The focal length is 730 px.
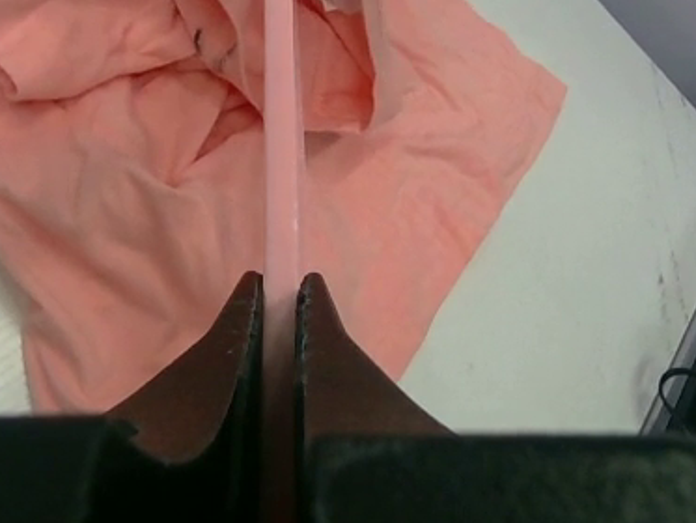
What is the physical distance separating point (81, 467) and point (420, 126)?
39.4 centimetres

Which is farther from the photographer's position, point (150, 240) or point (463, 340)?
point (463, 340)

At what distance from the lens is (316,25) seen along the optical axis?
1.122ft

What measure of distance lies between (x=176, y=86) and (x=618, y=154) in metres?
0.34

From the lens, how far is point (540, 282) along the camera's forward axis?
423 mm

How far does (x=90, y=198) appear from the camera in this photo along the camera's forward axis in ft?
0.84

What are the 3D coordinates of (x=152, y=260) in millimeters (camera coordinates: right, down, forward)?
(-72, -1, 265)

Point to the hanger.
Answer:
(278, 34)

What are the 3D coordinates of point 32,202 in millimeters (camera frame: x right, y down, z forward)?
(-116, -22, 262)

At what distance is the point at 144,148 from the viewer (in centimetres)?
28.4

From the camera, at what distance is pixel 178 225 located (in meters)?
0.27

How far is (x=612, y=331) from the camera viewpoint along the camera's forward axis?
1.437 feet

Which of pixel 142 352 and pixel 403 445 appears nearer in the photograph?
pixel 403 445

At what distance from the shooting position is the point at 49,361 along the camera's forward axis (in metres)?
0.26

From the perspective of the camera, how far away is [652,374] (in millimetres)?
440

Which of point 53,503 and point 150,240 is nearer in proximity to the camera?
point 53,503

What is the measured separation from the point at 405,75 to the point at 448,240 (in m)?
0.11

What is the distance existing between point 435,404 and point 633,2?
18.21 inches
